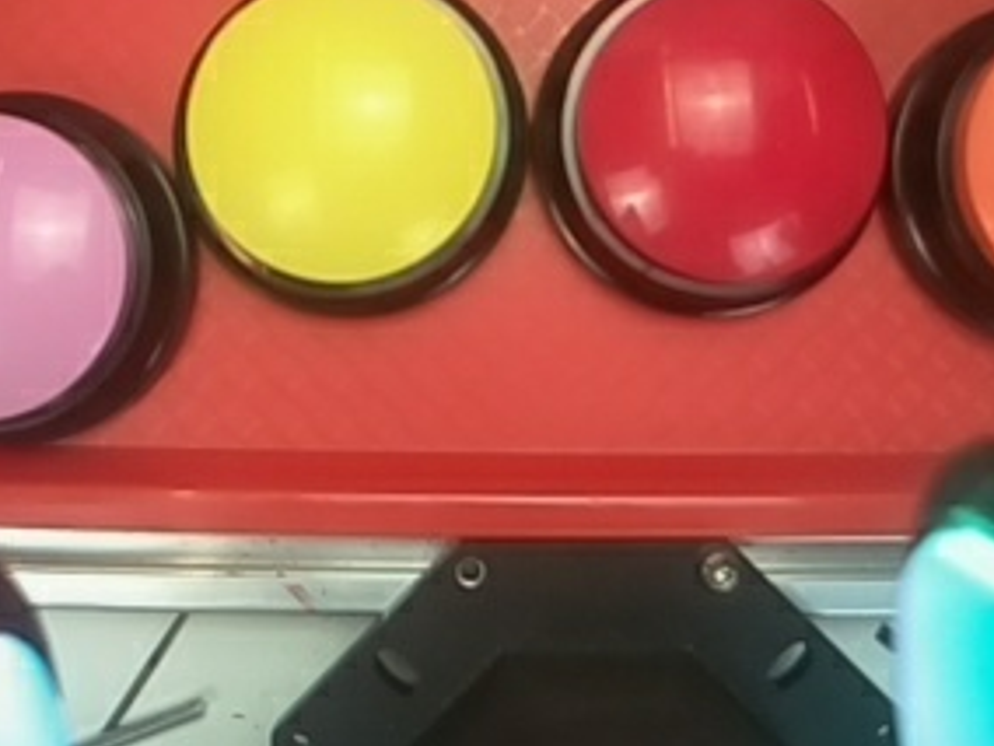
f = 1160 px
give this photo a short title colorful domed buttons on red
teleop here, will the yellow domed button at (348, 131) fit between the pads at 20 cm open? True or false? True.
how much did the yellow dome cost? i can't tell its price from a photo.
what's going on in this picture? a wrist or gripper camera looks down at a row of big shiny domes in pink, yellow, red and orange with dark rims on a red surface, with a black bracket and blurry bluish gripper tips at the bottom.
